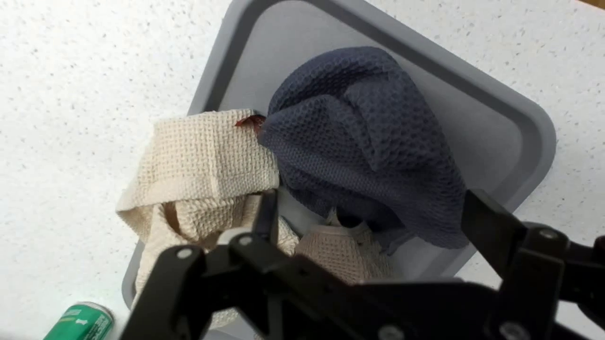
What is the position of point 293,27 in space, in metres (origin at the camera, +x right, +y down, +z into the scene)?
(-0.010, -0.113, 0.279)

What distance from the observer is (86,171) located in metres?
0.344

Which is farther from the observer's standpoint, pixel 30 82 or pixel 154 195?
pixel 30 82

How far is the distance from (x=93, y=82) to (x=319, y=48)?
0.203 metres

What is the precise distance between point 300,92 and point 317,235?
13.8 cm

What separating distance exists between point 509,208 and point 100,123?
1.280ft

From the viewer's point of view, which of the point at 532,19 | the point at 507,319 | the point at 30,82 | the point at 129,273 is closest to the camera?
the point at 507,319

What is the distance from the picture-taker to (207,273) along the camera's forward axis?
10.5 cm

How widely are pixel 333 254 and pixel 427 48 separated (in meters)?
0.183

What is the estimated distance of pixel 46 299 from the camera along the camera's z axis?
42.0 cm

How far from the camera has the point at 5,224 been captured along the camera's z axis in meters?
0.376

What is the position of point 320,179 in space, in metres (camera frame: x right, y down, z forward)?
(0.012, 0.011, 0.282)

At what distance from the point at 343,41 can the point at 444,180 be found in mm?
139

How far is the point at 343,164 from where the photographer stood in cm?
25.5

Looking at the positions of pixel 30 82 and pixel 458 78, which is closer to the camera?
pixel 458 78

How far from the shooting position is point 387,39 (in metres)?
0.273

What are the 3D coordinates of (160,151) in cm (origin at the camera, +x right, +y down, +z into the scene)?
(-11.7, -1.2, 27.8)

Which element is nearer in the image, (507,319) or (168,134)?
(507,319)

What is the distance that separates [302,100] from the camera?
0.240m

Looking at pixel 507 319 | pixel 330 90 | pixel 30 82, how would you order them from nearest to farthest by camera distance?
pixel 507 319, pixel 330 90, pixel 30 82

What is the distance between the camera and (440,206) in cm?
23.8

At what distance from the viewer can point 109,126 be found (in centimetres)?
32.4

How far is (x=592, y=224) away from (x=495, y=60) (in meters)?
0.204
